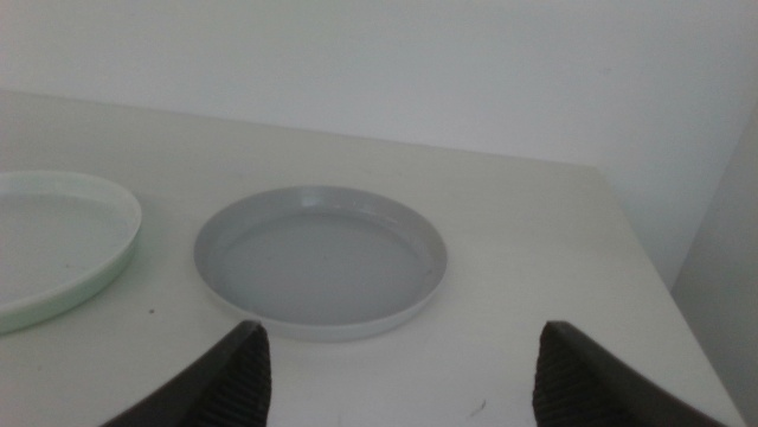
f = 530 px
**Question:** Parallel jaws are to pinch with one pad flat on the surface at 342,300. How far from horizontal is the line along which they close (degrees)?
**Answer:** 90°.

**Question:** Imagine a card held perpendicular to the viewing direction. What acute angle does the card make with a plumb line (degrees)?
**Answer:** 30°.

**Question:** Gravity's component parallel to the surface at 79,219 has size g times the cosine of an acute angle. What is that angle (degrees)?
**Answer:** 89°.

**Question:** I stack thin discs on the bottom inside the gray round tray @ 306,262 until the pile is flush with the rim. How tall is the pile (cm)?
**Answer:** 1.5 cm.

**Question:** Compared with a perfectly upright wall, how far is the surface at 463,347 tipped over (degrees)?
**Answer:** 90°.

